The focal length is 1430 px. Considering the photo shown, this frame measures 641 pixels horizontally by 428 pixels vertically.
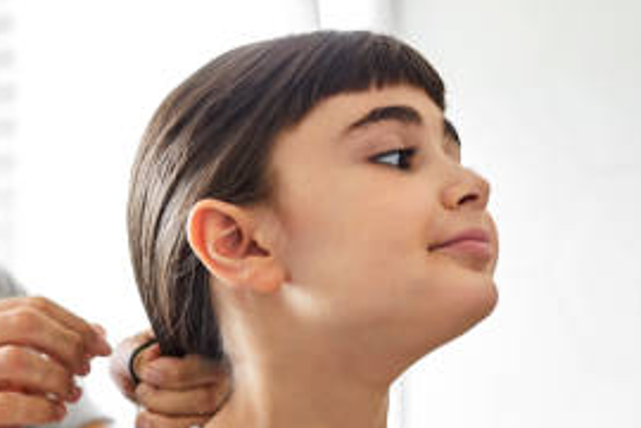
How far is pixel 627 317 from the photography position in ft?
5.86

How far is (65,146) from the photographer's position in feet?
7.45

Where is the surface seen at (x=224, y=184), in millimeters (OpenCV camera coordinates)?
(-58, -18, 871)

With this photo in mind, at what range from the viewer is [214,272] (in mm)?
867

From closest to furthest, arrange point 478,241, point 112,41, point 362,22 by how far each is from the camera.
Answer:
point 478,241 < point 362,22 < point 112,41

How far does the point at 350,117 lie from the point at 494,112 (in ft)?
3.36

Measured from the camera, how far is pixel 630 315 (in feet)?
5.86

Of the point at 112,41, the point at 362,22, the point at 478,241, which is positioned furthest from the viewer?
the point at 112,41

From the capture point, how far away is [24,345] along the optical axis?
951 mm

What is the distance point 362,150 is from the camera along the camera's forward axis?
86 centimetres

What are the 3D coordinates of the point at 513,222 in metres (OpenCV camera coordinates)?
(0.24, 0.01, 1.84)

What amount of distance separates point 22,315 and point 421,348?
0.28m

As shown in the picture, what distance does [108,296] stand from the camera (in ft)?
7.03

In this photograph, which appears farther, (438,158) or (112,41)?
(112,41)

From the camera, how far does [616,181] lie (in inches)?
71.0

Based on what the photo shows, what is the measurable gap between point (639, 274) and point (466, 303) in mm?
1012

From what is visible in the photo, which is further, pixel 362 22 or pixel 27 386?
pixel 362 22

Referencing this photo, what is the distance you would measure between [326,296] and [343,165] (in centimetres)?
8

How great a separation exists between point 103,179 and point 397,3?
1.84 ft

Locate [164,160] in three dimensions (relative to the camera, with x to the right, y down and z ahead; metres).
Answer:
(-0.10, -0.03, 0.91)

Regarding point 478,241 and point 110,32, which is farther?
point 110,32

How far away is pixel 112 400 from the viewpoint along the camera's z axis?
2129mm

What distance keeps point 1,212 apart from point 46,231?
0.21 m
